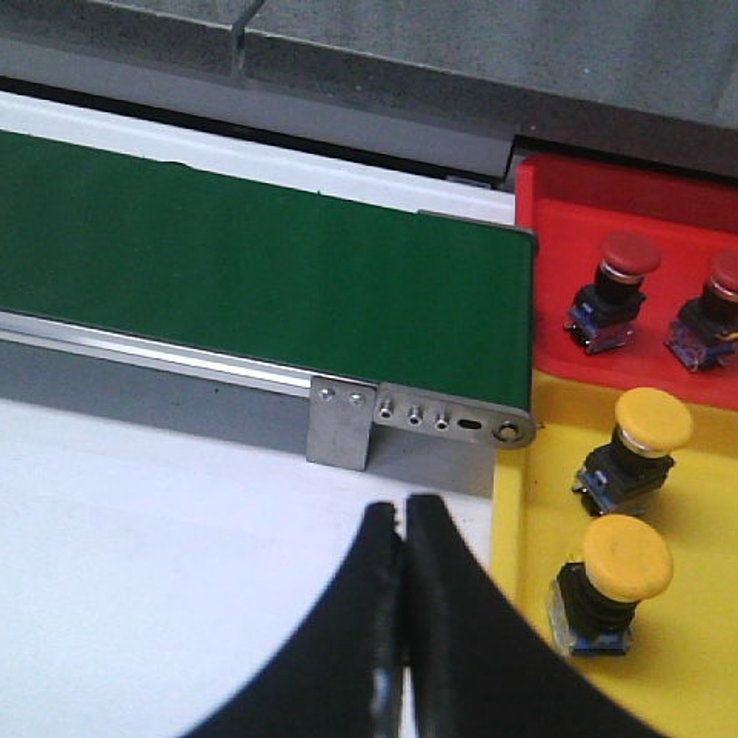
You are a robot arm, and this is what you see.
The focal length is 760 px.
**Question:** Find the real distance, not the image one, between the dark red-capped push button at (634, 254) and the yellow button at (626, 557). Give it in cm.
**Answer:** About 21.0 cm

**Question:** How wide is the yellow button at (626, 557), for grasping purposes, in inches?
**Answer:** About 1.4 in

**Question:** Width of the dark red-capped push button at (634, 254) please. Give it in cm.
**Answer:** About 3.5 cm

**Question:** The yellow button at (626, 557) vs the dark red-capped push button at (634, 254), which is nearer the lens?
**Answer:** The yellow button

